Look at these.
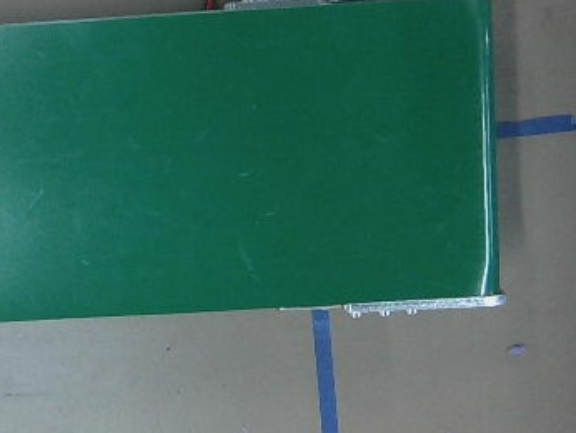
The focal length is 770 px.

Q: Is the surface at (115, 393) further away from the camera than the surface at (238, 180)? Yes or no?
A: yes
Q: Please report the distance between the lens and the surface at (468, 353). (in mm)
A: 483
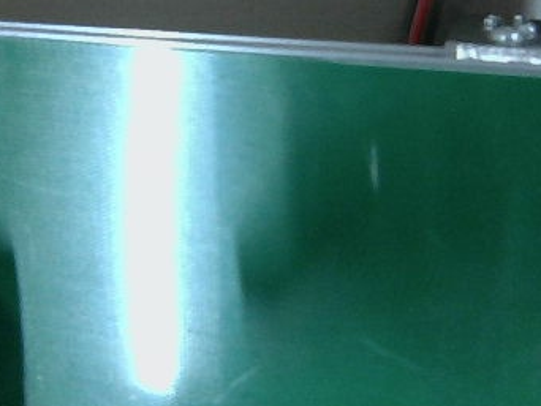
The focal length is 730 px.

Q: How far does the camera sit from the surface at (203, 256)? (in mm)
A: 173
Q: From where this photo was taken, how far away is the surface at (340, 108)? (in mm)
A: 155
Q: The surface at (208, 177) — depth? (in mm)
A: 166
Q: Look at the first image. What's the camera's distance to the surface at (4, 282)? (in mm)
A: 384
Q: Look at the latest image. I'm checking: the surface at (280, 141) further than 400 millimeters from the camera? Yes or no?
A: no
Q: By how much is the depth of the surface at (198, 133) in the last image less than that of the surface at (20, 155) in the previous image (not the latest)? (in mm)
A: 215
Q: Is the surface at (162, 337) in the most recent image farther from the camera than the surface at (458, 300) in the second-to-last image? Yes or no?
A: no
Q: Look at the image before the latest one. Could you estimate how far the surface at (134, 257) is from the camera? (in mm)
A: 390
